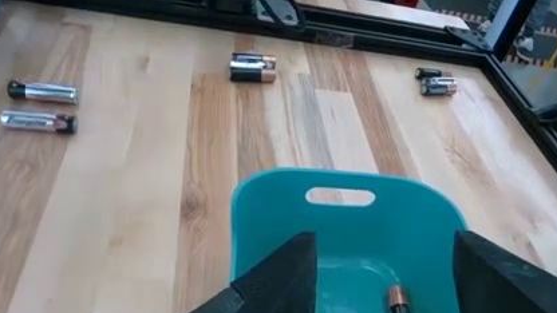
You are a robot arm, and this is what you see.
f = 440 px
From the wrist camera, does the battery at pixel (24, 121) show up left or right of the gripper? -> Left!
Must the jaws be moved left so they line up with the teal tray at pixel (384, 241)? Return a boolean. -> false
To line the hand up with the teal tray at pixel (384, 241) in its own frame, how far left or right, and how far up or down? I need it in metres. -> It's 0.021 metres right and 0.099 metres down.
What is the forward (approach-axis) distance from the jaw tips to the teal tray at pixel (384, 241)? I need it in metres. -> Still 0.184 metres.
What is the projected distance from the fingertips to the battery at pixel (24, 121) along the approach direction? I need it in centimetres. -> 23.0 centimetres forward.
